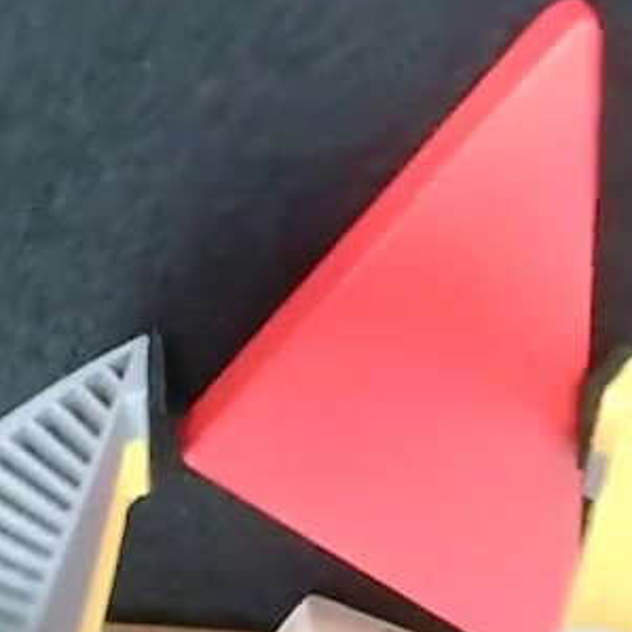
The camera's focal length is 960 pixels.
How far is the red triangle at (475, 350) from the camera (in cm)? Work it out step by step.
Actual size ≈ 6.2 cm
Opposite edges: (351, 561), (597, 145)
Size in the image = sqrt((597 - 351)^2 + (561 - 145)^2) = 483 px
Depth = focal length * actual size / size in the image = 960 * 6.2 / 483 = 12.3 cm
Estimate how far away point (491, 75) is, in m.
0.109
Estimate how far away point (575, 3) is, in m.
0.105
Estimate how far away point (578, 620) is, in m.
0.081
